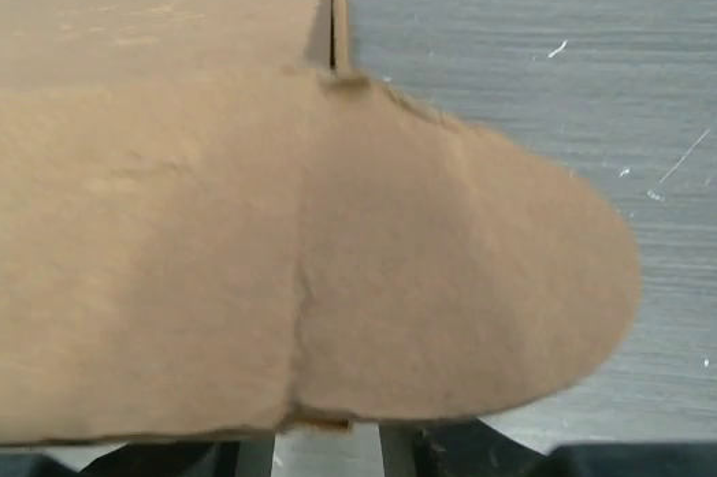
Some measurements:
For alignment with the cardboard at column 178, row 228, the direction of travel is left.
